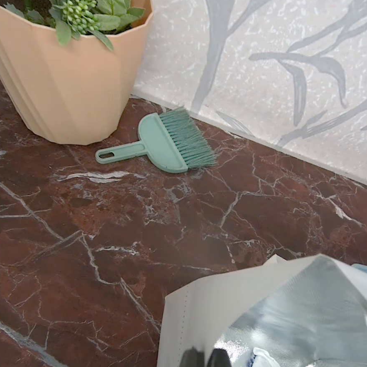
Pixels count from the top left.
Order the pot at <67, 87> and the brush at <162, 143> by distance to the camera: which is closest? Answer in a sentence.
Between the brush at <162, 143> and the pot at <67, 87>, the nearer to the camera turns out to be the pot.
closer one? the surface at <306, 135> / the surface at <133, 248>
Answer in a sentence.
When the surface at <306, 135> and the surface at <133, 248> are compared by distance to the camera, the closer is the surface at <133, 248>.
In this picture, how far from the camera is the surface at <281, 239>? In centimeters, please. Answer in a sentence.
The photo places the surface at <281, 239> at a depth of 46.2 cm.
The surface at <291, 28> closer than 30 cm to the lens? Reply YES or NO.
NO
Which sits in front relative to the camera, the surface at <180, 136> or the surface at <93, 118>? Answer in a sentence.
Between the surface at <180, 136> and the surface at <93, 118>, the one closer to the camera is the surface at <93, 118>.
Camera distance of the surface at <264, 184>? In centimeters, please. Answer in a sentence.
The z-distance from the camera to the surface at <264, 184> is 51.9 cm.
